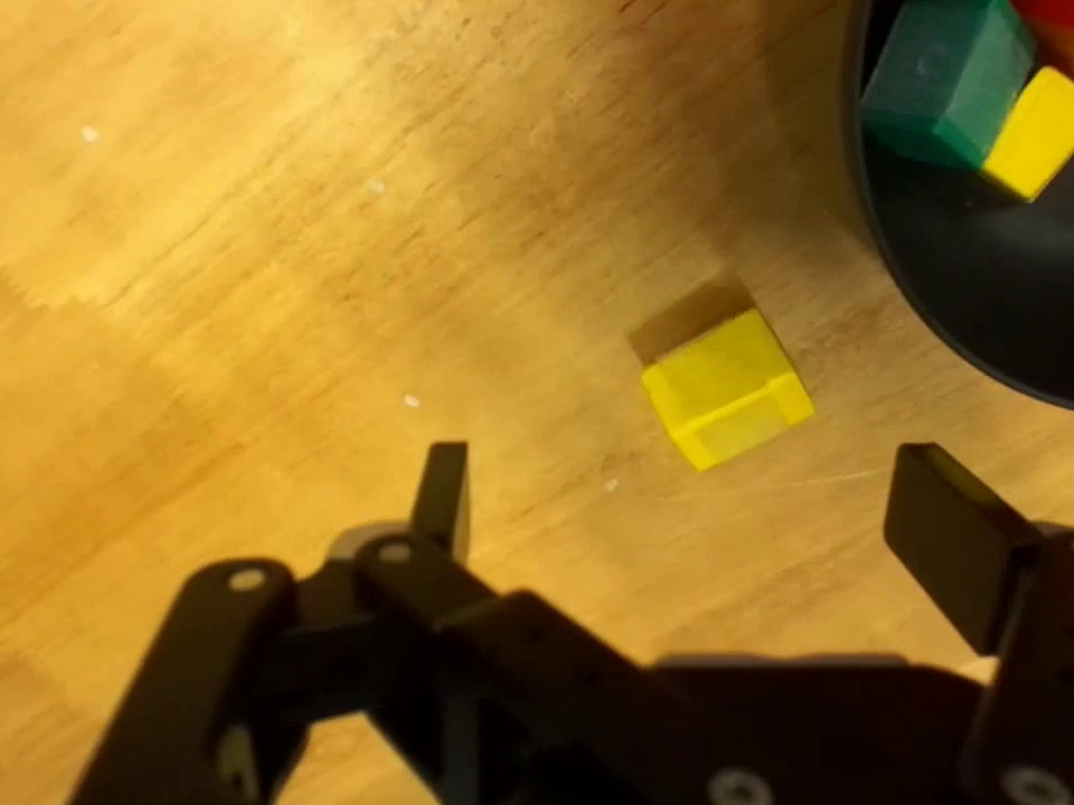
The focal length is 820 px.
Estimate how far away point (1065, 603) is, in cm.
9.8
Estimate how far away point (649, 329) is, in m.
0.269
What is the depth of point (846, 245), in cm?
25.3
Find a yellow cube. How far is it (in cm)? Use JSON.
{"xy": [1045, 131], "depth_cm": 21.5}
